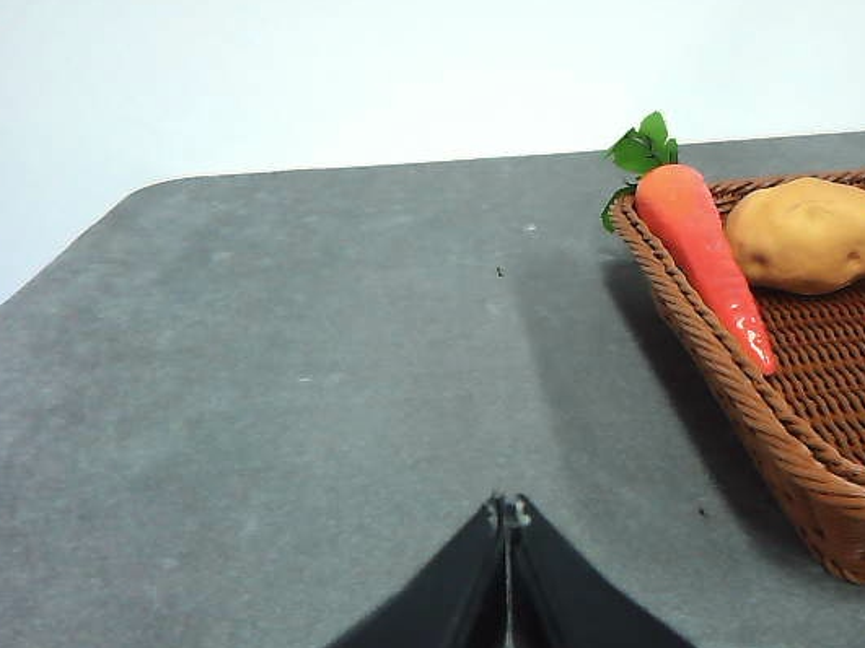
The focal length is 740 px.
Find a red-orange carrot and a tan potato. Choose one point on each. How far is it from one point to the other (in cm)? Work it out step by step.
Red-orange carrot: pixel (675, 199), depth ≈ 40.4 cm
Tan potato: pixel (808, 235), depth ≈ 39.4 cm
Gap in the image plane ≈ 7.2 cm
Depth gap = 40.4 - 39.4 = 1.0 cm
Straight-line distance = √(gap in the image plane² + depth gap²) = √(7.2² + 1.0²) = 7.3 cm
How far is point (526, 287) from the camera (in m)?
0.479
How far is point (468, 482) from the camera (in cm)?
31.8
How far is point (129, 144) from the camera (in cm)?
69.3
